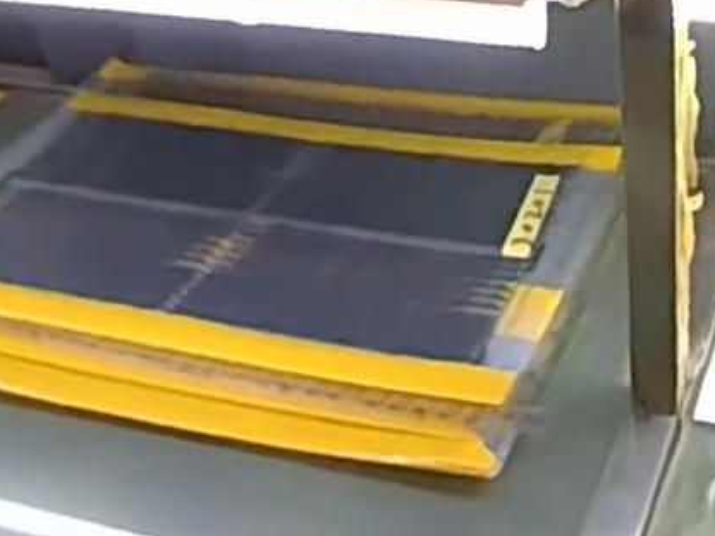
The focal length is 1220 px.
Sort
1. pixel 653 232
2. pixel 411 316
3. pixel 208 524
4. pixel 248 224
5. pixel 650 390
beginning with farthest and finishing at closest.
pixel 208 524
pixel 248 224
pixel 411 316
pixel 650 390
pixel 653 232

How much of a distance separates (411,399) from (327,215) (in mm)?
254

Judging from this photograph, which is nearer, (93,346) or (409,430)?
(409,430)

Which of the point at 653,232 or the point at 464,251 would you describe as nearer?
the point at 653,232

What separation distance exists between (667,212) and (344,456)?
9.99 inches

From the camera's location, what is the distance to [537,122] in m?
1.022

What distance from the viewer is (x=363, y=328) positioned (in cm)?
89.3

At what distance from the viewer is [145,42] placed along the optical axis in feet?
4.349

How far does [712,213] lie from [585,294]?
0.563 feet

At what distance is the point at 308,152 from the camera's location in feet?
3.499

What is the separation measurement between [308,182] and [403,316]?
0.190 metres

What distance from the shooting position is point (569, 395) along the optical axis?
2.534ft

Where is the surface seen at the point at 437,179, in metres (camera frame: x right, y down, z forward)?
(0.066, -0.073, 1.001)

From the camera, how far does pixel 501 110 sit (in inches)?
41.25

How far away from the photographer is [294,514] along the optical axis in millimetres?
1177

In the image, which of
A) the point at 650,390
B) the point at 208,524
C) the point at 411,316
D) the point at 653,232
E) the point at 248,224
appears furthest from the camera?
the point at 208,524

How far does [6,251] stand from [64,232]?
4.7cm

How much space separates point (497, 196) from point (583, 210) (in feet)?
0.259

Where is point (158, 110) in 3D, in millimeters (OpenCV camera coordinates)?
(-184, -147, 1166)

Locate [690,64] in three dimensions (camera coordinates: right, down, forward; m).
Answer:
(0.174, -0.107, 0.623)

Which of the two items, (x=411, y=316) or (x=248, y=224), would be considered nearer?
(x=411, y=316)

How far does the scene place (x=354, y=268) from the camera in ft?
3.029

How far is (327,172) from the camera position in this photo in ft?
3.412
